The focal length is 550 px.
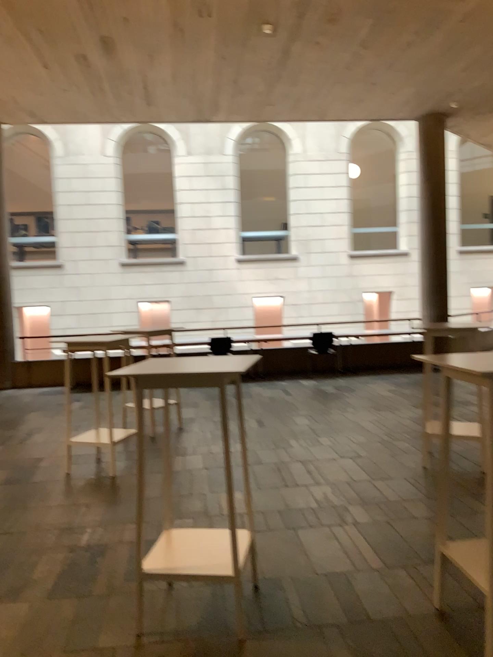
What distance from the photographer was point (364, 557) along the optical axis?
3072 mm

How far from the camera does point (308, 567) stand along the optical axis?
117 inches

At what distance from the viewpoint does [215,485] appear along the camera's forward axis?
14.3 ft

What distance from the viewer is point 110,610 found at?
2.62 meters

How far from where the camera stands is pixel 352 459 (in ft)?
15.6

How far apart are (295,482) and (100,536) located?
5.07ft

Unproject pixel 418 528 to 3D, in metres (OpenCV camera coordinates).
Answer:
(1.06, 1.26, 3.41)

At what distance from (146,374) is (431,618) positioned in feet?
5.54

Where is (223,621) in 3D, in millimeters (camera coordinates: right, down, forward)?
(-110, 1341, 2494)

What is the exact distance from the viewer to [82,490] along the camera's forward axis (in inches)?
168

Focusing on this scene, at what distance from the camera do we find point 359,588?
2756 millimetres

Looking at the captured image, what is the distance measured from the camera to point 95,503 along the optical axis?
13.1ft

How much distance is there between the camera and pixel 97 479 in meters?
4.48

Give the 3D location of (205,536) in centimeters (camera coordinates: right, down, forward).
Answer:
(-21, 104, 273)

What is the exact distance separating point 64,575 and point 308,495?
70.0 inches
